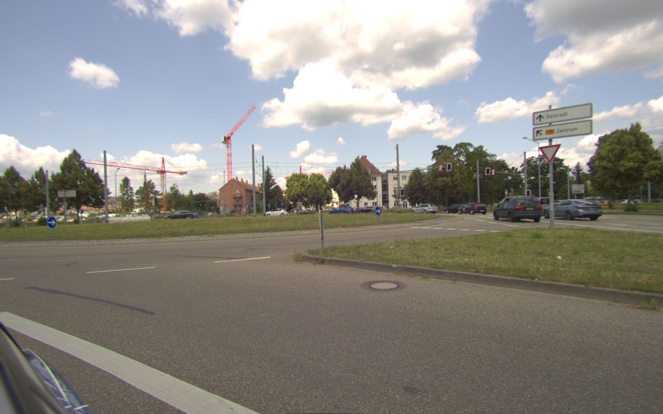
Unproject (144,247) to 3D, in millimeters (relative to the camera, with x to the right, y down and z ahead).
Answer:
(-7031, 1571, 13315)

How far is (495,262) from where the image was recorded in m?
6.44

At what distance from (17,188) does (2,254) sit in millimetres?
85085

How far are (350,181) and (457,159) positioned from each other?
21.9 metres

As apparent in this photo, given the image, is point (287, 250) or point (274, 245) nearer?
point (287, 250)

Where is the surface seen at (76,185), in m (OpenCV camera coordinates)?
(-51.60, -4.15, 71.23)

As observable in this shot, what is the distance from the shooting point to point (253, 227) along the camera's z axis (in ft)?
66.0

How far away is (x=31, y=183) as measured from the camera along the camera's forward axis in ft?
237

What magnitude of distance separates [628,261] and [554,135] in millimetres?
9681

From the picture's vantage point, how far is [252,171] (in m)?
40.8

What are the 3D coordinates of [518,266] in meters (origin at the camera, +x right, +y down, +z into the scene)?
(3.25, 1.00, 5.82)

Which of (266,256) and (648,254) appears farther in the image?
(266,256)

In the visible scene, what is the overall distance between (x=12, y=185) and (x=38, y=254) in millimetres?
88788

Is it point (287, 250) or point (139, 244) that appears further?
point (139, 244)

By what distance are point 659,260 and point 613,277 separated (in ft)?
5.96

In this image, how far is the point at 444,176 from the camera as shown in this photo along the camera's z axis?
63.4m

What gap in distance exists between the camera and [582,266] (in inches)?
219

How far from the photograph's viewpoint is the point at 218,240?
14927mm

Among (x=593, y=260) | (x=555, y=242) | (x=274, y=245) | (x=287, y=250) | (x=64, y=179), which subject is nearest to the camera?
(x=593, y=260)

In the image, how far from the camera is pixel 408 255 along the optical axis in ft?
25.3

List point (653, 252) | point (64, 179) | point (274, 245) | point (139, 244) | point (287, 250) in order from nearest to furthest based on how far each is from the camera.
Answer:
point (653, 252) → point (287, 250) → point (274, 245) → point (139, 244) → point (64, 179)

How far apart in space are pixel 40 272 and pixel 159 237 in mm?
8145

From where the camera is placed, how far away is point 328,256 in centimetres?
829
